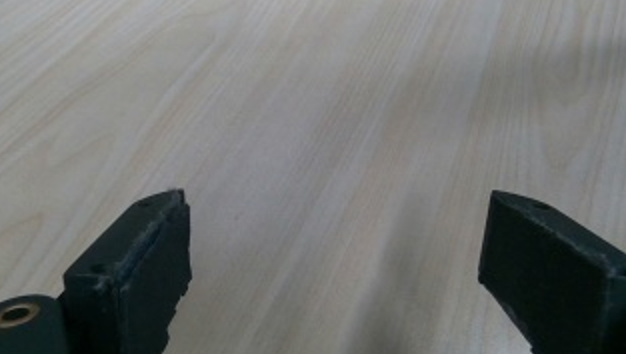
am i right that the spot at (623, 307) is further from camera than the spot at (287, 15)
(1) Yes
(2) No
(2)
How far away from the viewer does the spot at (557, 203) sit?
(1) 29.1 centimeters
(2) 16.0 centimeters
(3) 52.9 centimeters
(2)
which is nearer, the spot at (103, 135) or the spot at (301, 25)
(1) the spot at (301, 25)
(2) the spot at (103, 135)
(2)
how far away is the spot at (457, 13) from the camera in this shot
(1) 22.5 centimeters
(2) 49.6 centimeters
(1)
